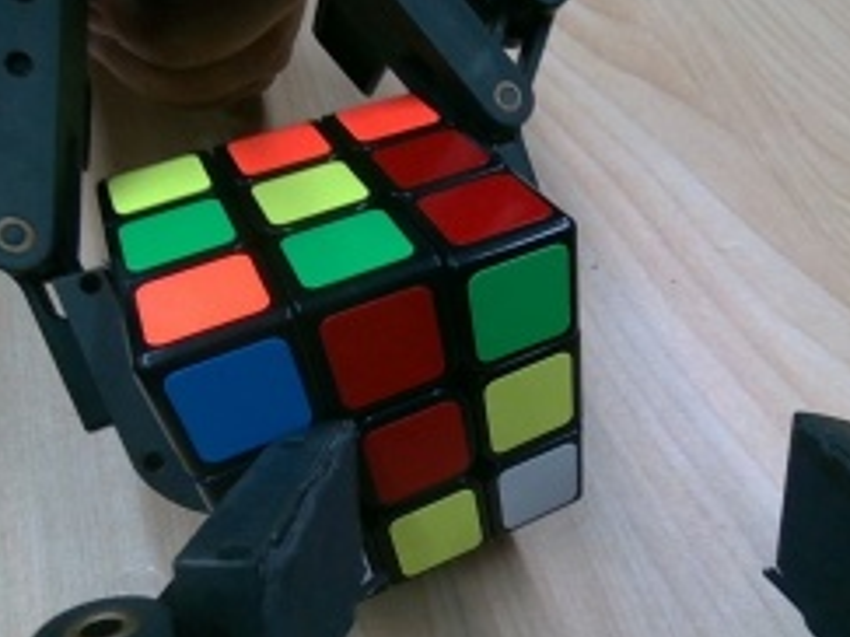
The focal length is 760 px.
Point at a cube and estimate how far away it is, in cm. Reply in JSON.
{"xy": [341, 271], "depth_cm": 8.2}
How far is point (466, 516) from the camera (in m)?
0.125
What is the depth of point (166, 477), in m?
0.115
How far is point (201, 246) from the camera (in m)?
0.086
